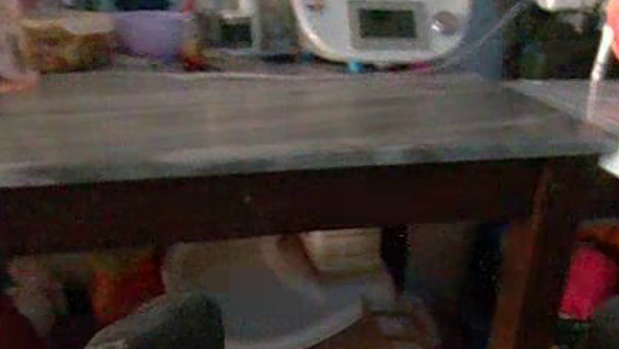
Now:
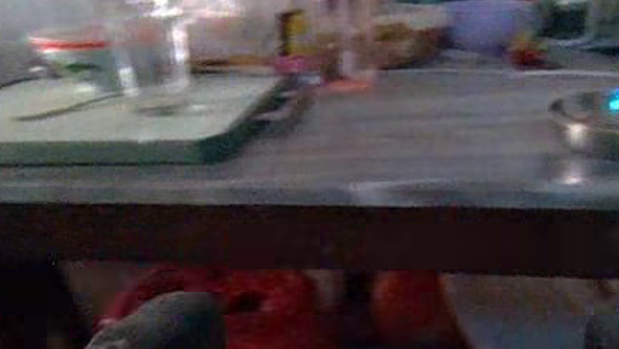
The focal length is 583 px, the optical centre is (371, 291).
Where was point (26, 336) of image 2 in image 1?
out of view
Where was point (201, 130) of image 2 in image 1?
out of view
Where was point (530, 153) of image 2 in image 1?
[162, 135]
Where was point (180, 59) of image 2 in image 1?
out of view
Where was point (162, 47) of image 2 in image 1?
out of view
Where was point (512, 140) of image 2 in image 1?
[152, 126]
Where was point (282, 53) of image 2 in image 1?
out of view
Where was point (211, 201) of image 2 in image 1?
out of view
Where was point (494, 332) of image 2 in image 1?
hidden
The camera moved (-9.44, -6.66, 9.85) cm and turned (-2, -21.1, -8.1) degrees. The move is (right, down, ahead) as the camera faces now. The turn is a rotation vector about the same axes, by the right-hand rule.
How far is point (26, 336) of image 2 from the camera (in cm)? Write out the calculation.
Same point in image 1: out of view, so can't triangulate
Estimated depth ≈ 62.9 cm
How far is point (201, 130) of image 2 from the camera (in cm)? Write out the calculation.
Same point in image 1: out of view, so can't triangulate
Estimated depth ≈ 49.7 cm
